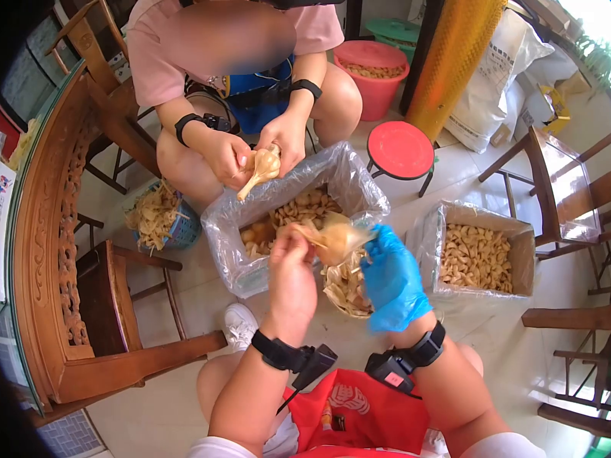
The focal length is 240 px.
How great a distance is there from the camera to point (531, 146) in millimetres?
460

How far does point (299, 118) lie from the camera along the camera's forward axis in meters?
0.36

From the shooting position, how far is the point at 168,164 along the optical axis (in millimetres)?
449

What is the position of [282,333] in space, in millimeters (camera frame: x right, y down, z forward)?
(-30, 124, 260)

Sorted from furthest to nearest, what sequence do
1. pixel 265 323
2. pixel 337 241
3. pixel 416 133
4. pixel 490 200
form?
pixel 490 200 > pixel 416 133 > pixel 337 241 > pixel 265 323

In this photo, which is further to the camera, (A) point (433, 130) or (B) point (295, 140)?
(A) point (433, 130)

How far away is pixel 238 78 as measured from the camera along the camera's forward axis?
0.45 metres

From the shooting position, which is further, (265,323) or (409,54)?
(409,54)

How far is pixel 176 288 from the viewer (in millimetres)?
805

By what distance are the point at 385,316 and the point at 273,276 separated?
14.0 centimetres

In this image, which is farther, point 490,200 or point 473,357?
point 490,200

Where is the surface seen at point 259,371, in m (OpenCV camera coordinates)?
(-0.060, 0.172, 0.243)

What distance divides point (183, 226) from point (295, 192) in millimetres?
440

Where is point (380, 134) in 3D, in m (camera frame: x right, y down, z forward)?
(0.237, -0.309, 0.689)

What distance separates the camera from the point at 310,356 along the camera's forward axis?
266 mm

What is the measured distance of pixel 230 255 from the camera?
0.57 meters

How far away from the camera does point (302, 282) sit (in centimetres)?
29.1

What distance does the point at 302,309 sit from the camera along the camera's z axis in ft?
0.90

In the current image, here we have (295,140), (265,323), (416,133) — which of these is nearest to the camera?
(265,323)

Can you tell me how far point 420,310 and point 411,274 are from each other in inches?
1.77

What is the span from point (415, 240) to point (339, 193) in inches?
10.65

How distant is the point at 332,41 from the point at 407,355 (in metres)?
0.56

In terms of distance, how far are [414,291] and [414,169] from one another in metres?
0.53
